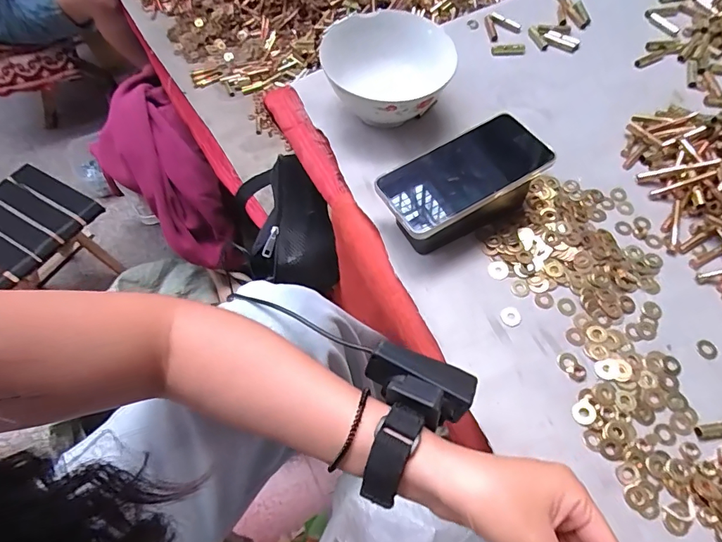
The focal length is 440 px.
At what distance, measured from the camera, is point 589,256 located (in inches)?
16.51

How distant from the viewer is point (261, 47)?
0.93m

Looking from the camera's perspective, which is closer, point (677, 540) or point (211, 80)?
point (677, 540)

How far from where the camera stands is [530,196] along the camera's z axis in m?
0.46

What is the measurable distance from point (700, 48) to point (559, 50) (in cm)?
17.2

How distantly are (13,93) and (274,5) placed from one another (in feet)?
3.03

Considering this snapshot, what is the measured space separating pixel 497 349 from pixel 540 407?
5.7 centimetres

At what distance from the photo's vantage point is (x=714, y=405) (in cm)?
35.4

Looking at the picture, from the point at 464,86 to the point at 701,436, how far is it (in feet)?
1.43

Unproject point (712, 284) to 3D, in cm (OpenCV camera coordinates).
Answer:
(32.8, 1.2, 40.7)

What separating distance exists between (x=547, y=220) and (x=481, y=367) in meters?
0.17

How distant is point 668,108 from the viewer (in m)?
0.52

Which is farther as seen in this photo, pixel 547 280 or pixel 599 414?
pixel 547 280

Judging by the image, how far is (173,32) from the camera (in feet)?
3.09

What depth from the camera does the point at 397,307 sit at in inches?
16.55

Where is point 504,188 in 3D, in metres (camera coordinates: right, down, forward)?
(0.132, -0.075, 0.401)

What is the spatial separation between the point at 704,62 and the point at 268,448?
2.244 feet

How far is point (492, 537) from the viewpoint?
234 millimetres

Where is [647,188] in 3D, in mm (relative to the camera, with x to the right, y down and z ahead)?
(306, -88, 466)

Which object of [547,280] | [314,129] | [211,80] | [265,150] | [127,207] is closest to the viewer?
[547,280]

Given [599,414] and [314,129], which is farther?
[314,129]

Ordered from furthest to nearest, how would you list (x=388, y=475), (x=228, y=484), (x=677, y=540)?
(x=228, y=484), (x=677, y=540), (x=388, y=475)

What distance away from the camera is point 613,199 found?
0.46 m
